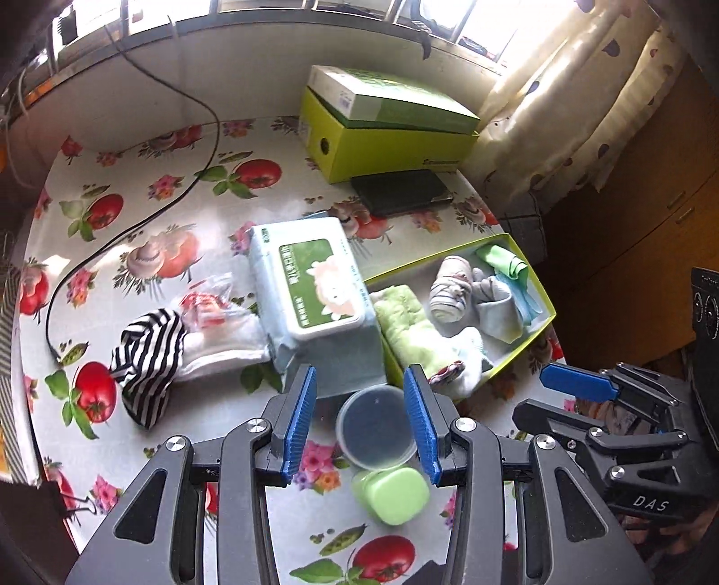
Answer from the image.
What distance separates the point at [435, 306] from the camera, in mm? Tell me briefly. It's 295 mm away.
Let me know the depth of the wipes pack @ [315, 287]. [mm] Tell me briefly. It's roughly 224 mm from the lens.
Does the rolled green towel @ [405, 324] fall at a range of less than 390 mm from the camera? yes
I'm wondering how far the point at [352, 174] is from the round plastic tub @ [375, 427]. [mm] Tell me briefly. Straight line: 331 mm.
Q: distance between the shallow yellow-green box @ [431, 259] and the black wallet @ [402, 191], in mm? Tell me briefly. It comes to 136 mm.
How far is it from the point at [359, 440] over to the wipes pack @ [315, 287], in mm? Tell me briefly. My estimate is 127 mm.
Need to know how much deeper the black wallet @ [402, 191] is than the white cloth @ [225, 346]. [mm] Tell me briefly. That's about 162 mm.
